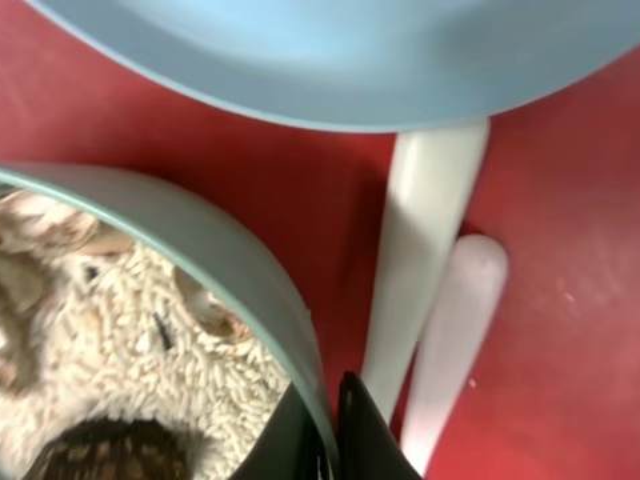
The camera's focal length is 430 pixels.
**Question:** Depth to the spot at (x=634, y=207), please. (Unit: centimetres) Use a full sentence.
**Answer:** The range from the camera to the spot at (x=634, y=207) is 12.4 cm.

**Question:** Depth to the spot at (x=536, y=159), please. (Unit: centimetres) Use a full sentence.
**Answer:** The range from the camera to the spot at (x=536, y=159) is 11.5 cm.

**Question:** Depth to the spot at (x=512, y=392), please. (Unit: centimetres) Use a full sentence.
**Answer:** The range from the camera to the spot at (x=512, y=392) is 14.9 cm.

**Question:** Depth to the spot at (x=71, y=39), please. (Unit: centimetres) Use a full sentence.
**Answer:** The range from the camera to the spot at (x=71, y=39) is 9.2 cm.

